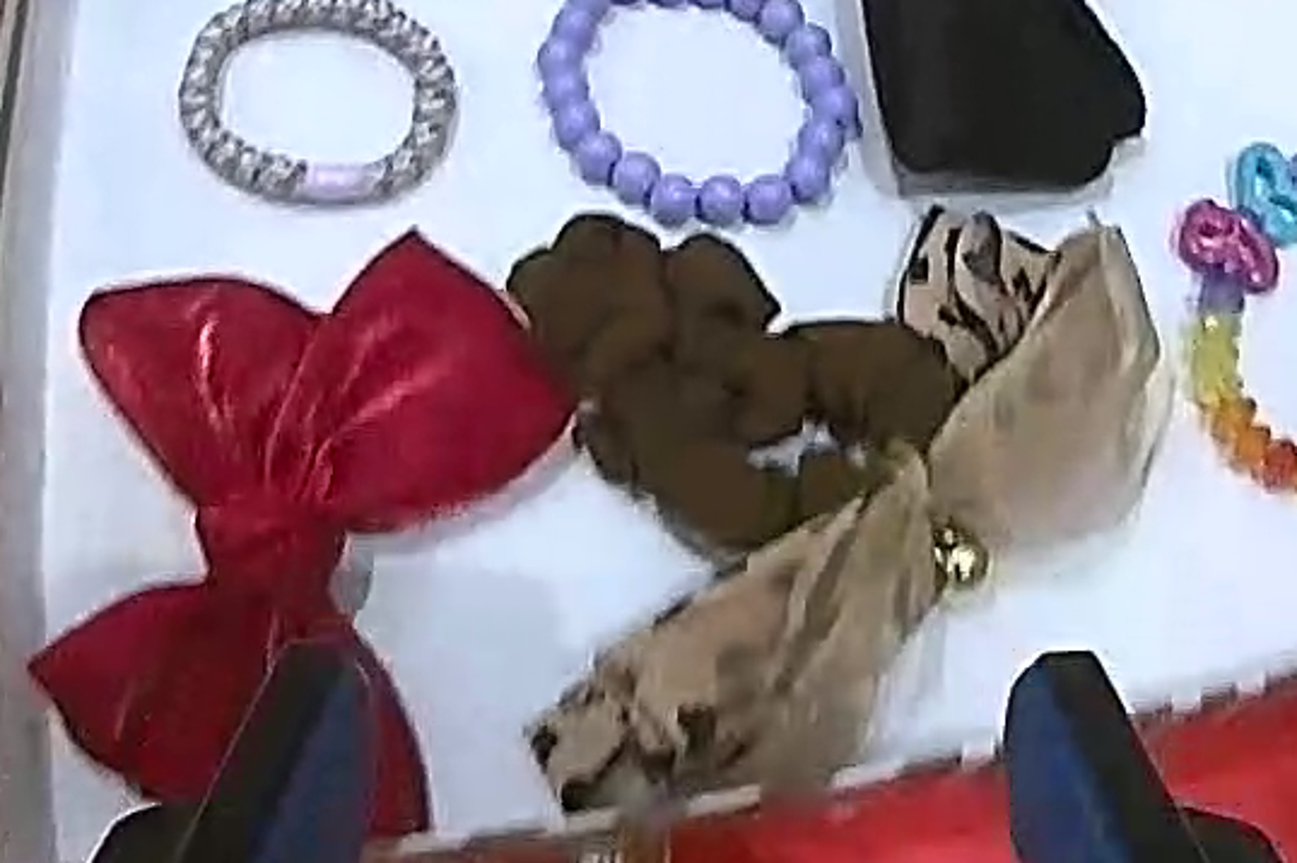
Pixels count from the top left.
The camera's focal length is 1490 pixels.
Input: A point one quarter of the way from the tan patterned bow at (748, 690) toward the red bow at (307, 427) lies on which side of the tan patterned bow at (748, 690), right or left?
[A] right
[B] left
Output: B
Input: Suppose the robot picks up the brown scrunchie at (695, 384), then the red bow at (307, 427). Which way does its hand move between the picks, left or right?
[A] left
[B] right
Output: A
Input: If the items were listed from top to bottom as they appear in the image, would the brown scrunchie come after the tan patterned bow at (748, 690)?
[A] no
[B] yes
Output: A
